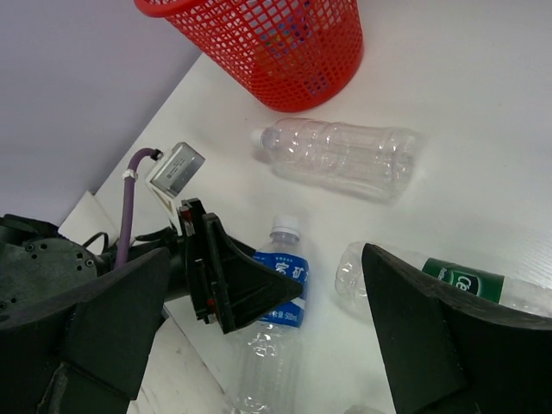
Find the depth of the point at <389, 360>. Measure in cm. 11.5 cm.
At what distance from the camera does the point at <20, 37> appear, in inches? 20.3 in.
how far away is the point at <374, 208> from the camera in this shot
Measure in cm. 37.2 cm.
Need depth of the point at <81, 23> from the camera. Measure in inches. 21.8 in.
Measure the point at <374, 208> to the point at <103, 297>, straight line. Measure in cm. 32.1 cm.
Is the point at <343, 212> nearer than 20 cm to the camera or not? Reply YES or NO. NO.
